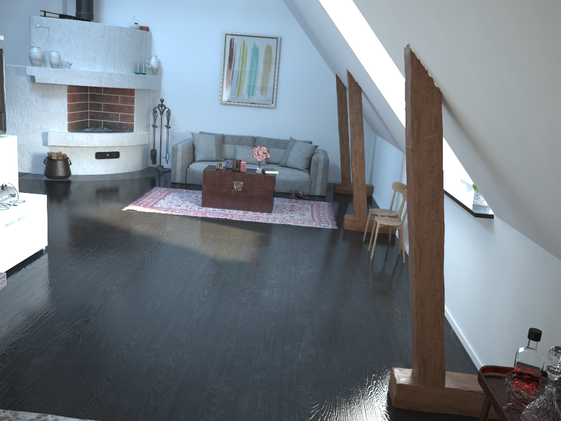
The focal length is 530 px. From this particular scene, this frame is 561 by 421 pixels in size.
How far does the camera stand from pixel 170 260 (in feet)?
15.6

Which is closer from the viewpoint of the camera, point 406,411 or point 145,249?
point 406,411

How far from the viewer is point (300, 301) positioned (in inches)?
162

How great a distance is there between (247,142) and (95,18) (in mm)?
3401

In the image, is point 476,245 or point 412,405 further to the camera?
point 476,245

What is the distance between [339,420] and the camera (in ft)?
8.84

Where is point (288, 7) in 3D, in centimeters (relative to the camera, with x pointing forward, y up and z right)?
(839, 325, 13)

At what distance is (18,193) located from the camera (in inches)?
182

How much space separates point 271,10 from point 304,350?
683 cm

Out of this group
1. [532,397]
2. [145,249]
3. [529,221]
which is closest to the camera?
[532,397]

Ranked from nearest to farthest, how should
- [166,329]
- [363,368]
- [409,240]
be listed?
[409,240]
[363,368]
[166,329]

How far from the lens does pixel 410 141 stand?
253 cm

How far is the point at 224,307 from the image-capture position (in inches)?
153

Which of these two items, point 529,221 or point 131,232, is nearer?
point 529,221

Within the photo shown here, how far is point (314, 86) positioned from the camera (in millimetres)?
8995

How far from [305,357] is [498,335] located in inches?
44.9

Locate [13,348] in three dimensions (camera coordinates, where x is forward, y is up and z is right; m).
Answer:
(3.08, -0.81, -1.57)

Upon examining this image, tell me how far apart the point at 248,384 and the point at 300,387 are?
0.95ft

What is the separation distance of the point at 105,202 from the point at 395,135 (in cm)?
366

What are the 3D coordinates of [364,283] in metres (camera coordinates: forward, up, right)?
(4.62, -0.64, 0.74)

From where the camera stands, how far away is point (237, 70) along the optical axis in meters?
8.96

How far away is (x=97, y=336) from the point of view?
10.9 ft

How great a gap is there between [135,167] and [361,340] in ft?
20.9
